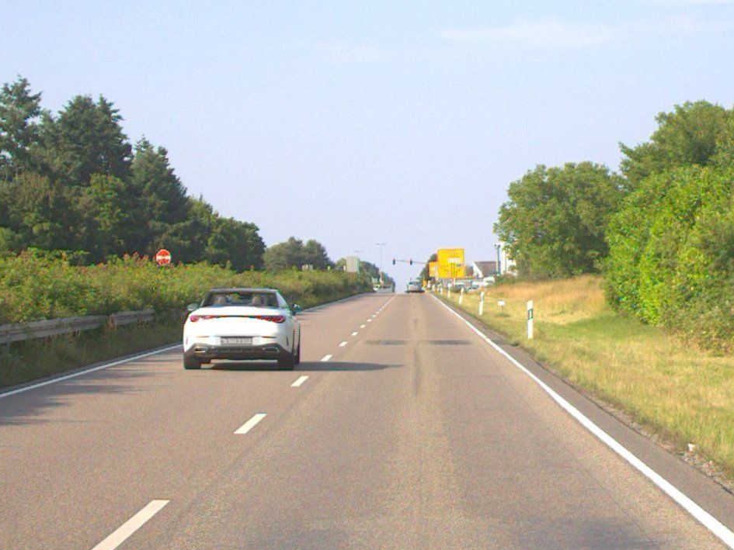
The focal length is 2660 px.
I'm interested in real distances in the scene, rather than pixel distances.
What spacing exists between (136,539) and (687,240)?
5775cm

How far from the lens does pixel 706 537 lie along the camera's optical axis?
1595 centimetres

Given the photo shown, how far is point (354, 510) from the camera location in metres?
17.8

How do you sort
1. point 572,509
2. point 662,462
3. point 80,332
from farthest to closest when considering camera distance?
point 80,332 > point 662,462 > point 572,509

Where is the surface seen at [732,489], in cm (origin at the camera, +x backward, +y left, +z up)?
(-1959, -270, -158)

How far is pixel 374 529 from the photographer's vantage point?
1652cm

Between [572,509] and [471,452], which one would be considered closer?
[572,509]

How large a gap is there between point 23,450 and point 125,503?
5.58 meters

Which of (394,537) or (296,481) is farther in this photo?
(296,481)

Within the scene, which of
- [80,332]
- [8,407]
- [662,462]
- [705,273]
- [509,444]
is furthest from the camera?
[705,273]

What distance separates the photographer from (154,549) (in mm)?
15055

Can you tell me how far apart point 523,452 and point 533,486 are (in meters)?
3.82

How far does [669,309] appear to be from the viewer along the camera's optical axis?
257ft

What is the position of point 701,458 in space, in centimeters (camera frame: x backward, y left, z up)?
(-2363, -298, -162)

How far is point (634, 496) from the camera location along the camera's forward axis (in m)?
18.9

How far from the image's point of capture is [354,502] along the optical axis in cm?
1851

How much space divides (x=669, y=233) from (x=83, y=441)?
56.1 meters

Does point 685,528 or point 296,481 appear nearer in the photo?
point 685,528

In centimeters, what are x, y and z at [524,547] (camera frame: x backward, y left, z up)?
(-1537, -91, -157)

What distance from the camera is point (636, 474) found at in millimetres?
21155

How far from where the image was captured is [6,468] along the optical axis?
70.0ft

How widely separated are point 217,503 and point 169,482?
1686 millimetres

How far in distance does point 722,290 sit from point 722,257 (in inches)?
230
